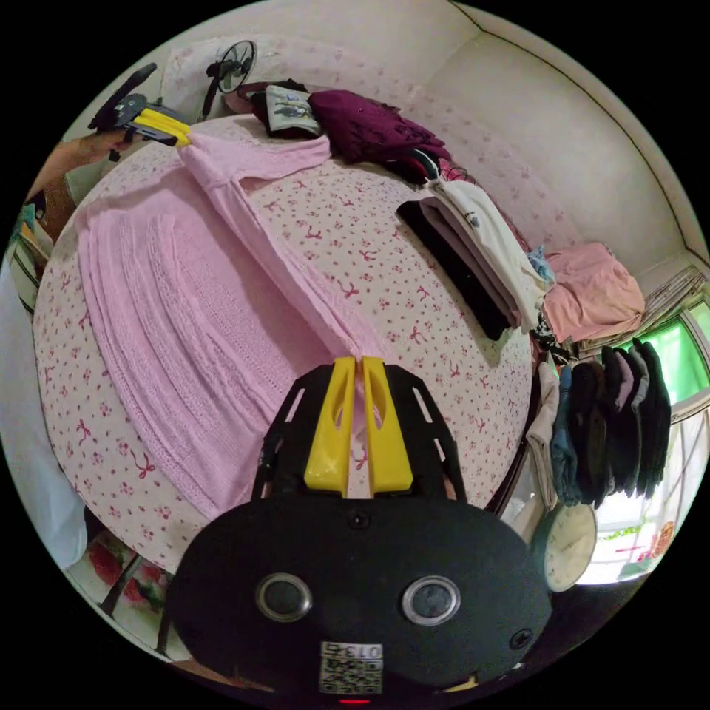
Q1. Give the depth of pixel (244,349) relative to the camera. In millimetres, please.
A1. About 214 millimeters.

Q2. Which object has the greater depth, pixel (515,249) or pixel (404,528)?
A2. Pixel (515,249).

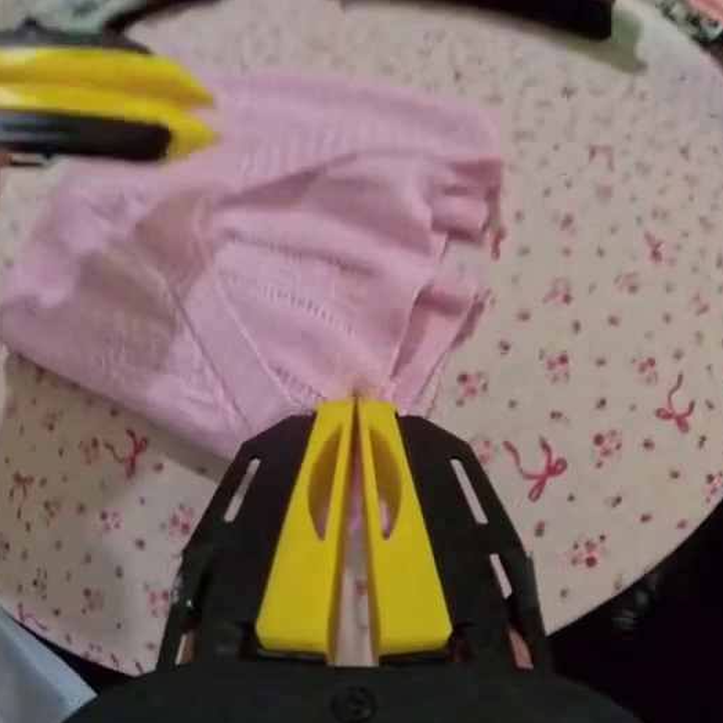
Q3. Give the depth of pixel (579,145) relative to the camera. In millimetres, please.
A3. About 272 millimeters.

